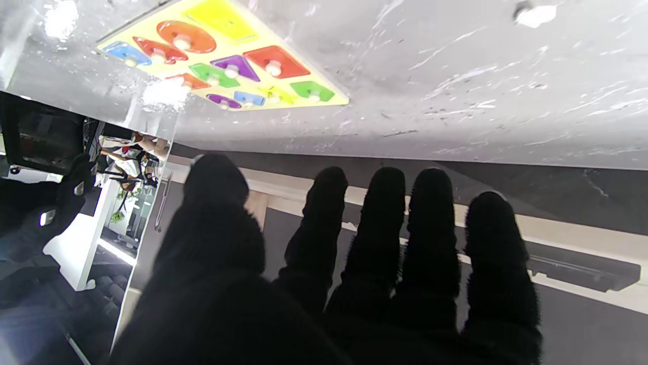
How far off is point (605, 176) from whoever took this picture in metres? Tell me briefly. It's about 0.365m away.
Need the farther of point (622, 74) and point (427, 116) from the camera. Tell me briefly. Point (427, 116) is further.
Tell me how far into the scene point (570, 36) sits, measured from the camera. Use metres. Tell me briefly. Looks like 0.164m.
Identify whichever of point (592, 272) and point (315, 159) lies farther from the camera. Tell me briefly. It's point (315, 159).
